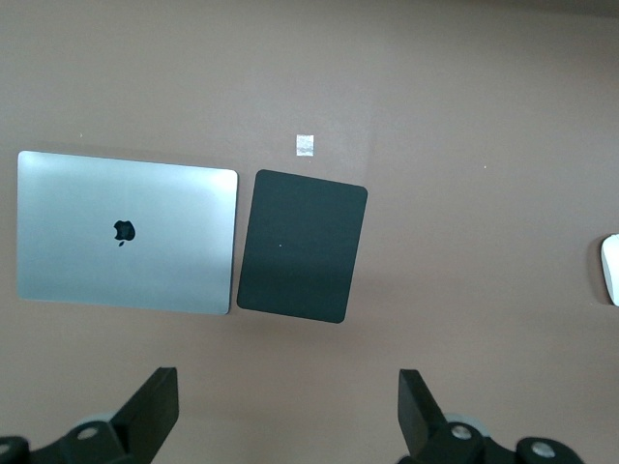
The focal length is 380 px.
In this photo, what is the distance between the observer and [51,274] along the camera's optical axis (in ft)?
1.761

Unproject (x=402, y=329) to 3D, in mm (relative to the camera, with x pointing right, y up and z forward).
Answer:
(138, -142, 573)

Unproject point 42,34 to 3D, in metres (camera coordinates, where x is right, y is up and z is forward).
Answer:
(-0.368, 0.275, 0.507)

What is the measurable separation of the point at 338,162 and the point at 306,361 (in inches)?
11.90

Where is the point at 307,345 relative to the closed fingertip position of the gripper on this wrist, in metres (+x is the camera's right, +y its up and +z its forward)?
(0.002, -0.104, 0.406)

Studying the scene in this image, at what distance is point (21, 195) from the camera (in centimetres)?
52.0

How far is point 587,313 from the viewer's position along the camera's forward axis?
58.0 cm

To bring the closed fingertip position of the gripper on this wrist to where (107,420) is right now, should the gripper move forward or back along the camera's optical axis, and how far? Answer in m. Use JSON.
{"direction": "back", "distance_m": 0.049}

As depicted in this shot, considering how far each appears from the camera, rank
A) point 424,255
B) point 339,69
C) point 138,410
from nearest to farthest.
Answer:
point 138,410 < point 339,69 < point 424,255

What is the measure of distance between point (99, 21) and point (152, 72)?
0.095 m

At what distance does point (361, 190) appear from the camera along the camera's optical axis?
54.5 centimetres

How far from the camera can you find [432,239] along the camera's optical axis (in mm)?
558

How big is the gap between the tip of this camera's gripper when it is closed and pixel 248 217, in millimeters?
400

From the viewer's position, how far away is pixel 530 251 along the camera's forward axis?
565 mm

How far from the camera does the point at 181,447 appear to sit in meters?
0.583

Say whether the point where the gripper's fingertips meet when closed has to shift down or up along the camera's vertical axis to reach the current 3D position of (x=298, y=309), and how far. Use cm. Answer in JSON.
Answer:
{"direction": "down", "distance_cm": 4.8}

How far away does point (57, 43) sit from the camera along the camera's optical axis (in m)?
0.509

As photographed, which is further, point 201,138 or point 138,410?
point 201,138

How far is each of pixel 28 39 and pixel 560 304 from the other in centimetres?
86.0

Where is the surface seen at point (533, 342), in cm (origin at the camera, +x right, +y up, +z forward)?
(34.6, -16.7, 58.3)

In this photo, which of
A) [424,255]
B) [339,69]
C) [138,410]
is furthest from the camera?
[424,255]

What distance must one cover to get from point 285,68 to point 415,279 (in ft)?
1.180

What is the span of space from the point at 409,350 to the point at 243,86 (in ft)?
1.514

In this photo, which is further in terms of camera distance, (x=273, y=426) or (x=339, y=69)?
(x=273, y=426)

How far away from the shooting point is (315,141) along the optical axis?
536 millimetres

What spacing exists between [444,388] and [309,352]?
8.69 inches
